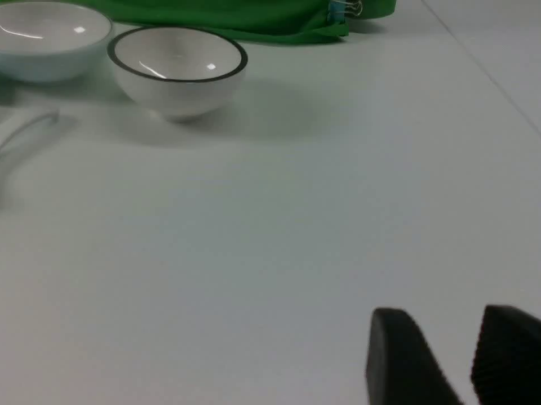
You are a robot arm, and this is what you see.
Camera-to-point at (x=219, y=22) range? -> 0.612 metres
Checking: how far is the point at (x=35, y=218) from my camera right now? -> 0.322 metres
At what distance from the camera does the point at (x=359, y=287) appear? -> 0.308 metres
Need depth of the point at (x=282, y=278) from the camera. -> 0.307 metres
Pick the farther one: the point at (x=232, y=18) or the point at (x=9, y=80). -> the point at (x=232, y=18)
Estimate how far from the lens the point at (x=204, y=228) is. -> 0.334 metres
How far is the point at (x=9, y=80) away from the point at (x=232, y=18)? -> 0.264 metres
